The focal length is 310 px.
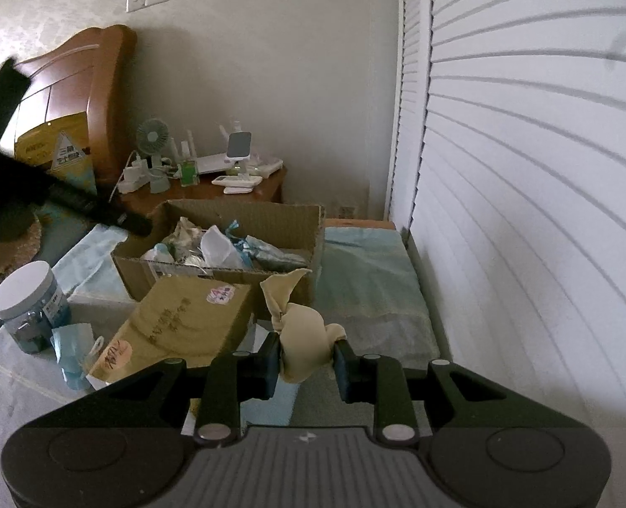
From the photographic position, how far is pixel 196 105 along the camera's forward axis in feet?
2.910

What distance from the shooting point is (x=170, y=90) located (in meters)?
0.856

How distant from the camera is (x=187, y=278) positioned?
0.270 metres

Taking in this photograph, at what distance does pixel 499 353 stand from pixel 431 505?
0.192m

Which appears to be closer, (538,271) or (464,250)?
(538,271)

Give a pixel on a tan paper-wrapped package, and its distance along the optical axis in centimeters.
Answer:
[180,322], 22.3 centimeters

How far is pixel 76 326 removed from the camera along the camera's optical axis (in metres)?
0.259

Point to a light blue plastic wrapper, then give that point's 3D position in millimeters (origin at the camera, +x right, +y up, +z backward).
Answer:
(73, 351), at (-222, -87, -216)

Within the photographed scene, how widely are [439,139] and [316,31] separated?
2.187ft

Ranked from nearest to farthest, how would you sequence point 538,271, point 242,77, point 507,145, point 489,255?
1. point 538,271
2. point 507,145
3. point 489,255
4. point 242,77

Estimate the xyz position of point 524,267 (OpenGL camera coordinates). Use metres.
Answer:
(0.136, -0.007, -0.167)

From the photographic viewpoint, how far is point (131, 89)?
0.844 m

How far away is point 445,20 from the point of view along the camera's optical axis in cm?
27.5

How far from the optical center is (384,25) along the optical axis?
0.706 metres

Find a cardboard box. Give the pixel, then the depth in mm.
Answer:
(276, 215), 388 mm

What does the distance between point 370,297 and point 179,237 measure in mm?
237

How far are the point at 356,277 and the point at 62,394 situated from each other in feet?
1.155

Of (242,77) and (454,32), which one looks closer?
(454,32)

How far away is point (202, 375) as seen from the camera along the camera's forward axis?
0.270 ft

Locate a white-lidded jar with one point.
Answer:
(27, 305)

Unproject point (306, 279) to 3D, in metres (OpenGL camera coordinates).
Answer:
(-0.005, -0.022, -0.271)
